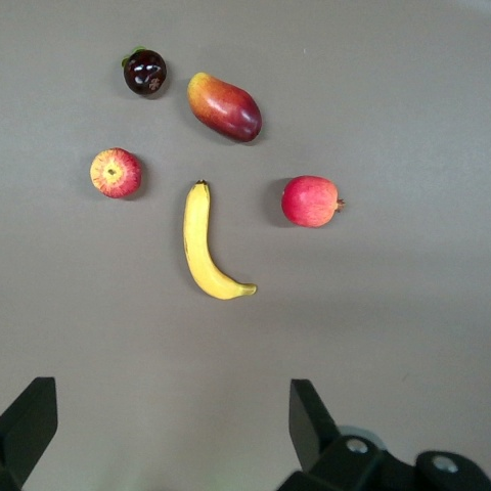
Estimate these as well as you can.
### Scanning the camera image from right to left, does the reddish fruit at pixel (309, 202) show up earlier than the gripper?
Yes.

### If the reddish fruit at pixel (309, 202) is towed to the right on screen, is it being pulled toward the banana?
No.

### Seen by the camera, which item is not farther left, the apple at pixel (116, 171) or the banana?
The banana.

### Should someone who says the apple appears right of the gripper in the wrist camera view be corrected?
Yes.

### If a horizontal line sweeps down the photo from its top edge, which would it touch first, the banana or the apple?
The apple.

